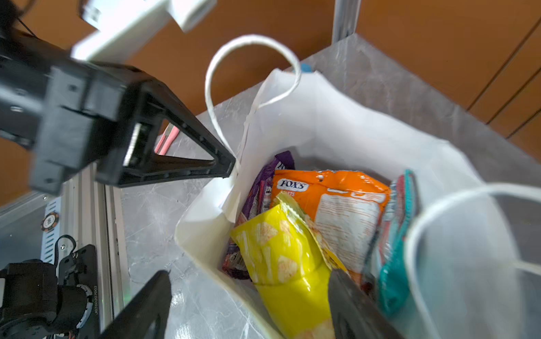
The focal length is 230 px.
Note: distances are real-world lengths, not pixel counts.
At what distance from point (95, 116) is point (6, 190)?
0.678 m

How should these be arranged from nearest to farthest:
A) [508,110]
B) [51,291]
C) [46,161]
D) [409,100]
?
[46,161]
[51,291]
[508,110]
[409,100]

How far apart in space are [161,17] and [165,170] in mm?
93

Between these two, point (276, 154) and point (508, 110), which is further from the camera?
point (508, 110)

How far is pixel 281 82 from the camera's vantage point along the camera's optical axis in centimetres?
22.8

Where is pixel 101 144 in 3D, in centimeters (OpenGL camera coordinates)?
(-9.4, 1.3, -11.9)

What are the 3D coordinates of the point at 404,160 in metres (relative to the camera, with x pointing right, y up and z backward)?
(0.121, 0.009, -0.223)

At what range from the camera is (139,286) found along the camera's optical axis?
0.402m

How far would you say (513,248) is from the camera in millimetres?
143

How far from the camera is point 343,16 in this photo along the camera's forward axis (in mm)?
600

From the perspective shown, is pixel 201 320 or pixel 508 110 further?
pixel 508 110

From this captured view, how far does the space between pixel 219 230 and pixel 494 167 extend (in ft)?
1.565

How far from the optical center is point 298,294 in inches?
7.65

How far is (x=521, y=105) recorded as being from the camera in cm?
40.6

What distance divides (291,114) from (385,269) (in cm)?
16.3

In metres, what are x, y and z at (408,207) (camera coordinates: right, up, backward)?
(0.116, -0.029, -0.213)

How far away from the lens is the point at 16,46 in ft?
0.358

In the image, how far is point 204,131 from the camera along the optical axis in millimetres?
155

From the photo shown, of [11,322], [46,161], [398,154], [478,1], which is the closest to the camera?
[46,161]

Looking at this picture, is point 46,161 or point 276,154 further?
point 276,154

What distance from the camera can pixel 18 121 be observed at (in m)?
0.115

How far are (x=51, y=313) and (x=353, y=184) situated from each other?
428 millimetres

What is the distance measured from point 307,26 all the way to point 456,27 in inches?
12.09
